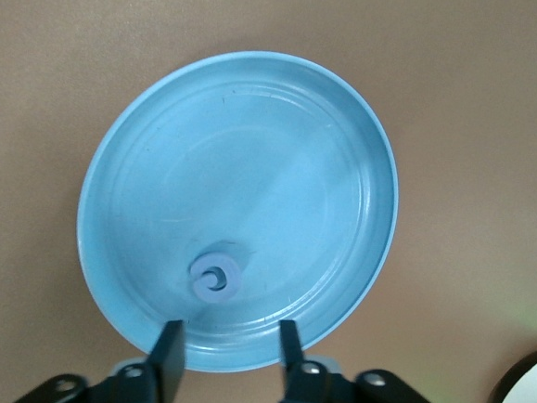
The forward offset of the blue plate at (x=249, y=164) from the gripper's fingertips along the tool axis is 70 mm.
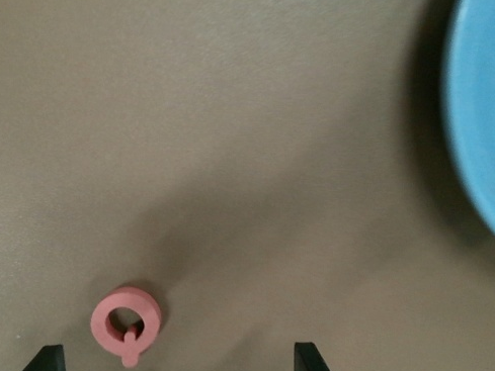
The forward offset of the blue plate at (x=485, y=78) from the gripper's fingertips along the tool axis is 20 mm.
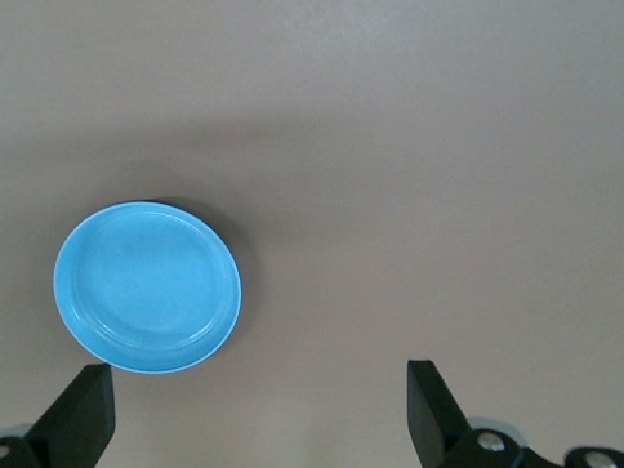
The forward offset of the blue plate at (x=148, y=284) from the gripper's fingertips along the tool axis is 378 mm.
